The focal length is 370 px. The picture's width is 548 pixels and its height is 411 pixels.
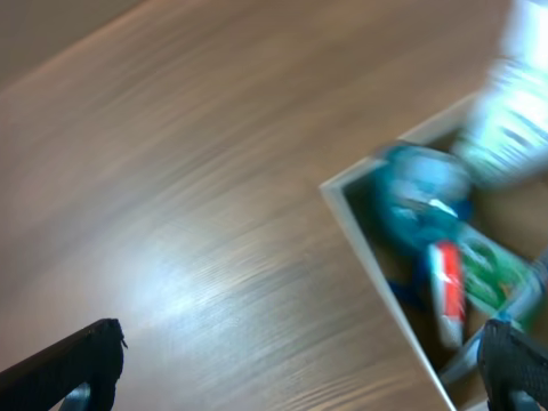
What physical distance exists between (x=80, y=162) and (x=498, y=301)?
0.479 metres

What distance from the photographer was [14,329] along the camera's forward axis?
0.455 meters

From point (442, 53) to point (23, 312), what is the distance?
1.826 feet

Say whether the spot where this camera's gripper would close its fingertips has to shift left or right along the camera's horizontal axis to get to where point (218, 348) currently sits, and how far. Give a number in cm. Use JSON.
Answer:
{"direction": "left", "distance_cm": 6.3}

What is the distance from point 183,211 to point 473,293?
30.5 cm

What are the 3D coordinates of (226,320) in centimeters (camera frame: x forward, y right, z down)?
(38.9, -4.8, 11.9)

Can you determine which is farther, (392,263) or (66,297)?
(66,297)

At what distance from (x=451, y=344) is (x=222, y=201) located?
0.881 ft

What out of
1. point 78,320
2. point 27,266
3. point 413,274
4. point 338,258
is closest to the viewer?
point 413,274

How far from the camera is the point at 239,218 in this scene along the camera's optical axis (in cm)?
40.4

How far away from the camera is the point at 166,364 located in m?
0.398

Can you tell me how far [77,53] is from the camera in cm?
49.9

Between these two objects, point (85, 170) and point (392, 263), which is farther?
point (85, 170)

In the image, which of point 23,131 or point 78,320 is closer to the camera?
point 78,320

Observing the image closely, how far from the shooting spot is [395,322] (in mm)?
345

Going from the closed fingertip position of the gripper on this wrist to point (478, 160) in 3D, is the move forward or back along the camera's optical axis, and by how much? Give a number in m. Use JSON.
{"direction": "forward", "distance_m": 0.180}

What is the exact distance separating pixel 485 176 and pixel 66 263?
1.495 feet

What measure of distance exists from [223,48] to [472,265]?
1.178 ft

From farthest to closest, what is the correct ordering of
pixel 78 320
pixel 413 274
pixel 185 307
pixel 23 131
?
pixel 23 131 > pixel 78 320 > pixel 185 307 > pixel 413 274

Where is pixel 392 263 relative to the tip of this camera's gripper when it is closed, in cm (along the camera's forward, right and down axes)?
(25.5, 10.8, 2.2)

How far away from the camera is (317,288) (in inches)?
14.56

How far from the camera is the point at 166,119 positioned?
44.9 cm

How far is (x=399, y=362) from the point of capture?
1.112ft

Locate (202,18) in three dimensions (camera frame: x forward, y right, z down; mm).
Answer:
(459, -86, -228)

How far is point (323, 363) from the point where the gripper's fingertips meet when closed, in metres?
0.291

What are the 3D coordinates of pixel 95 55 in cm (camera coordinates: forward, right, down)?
(49.1, -22.8, -19.3)

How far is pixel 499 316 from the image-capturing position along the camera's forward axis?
0.300 metres
